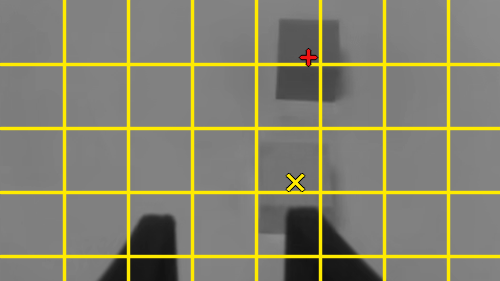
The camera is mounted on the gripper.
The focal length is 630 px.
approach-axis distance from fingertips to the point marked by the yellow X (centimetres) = 21.0
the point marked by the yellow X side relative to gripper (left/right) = right
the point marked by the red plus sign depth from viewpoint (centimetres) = 40.9
